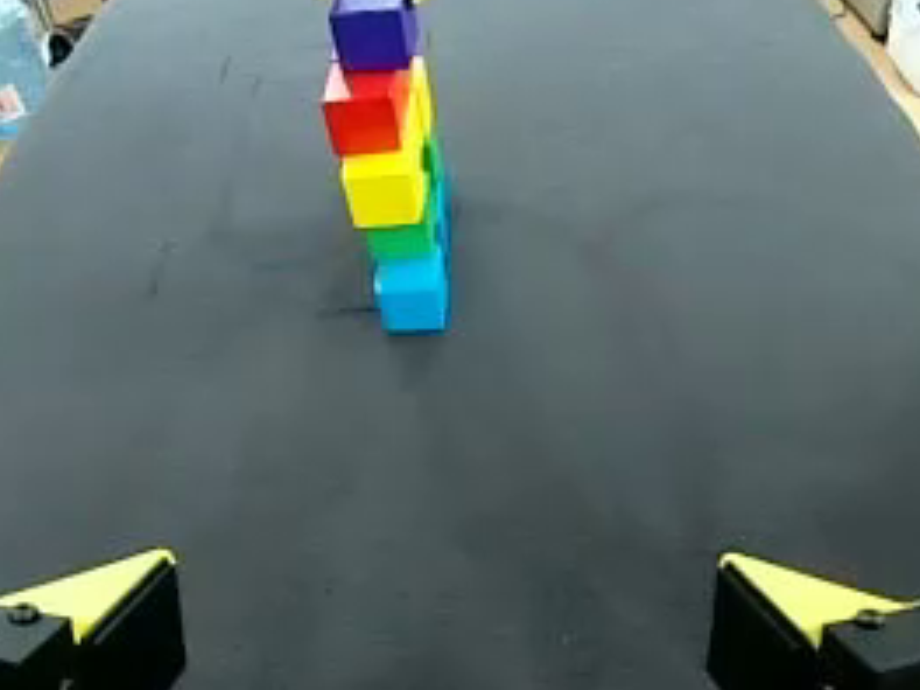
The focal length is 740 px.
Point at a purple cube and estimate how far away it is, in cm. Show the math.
Position in the image: (376, 19)
Opposite edges: (330, 26), (418, 26)
Apparent span = 418 - 330 = 88 px
Actual span ≈ 3.7 cm
Distance = focal length * actual span / apparent span = 740 * 3.7 / 88 = 31.1 cm
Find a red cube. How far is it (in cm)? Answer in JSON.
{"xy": [365, 103], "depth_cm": 29.8}
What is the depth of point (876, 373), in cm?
32.1
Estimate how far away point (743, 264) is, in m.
0.375
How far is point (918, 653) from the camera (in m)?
0.061
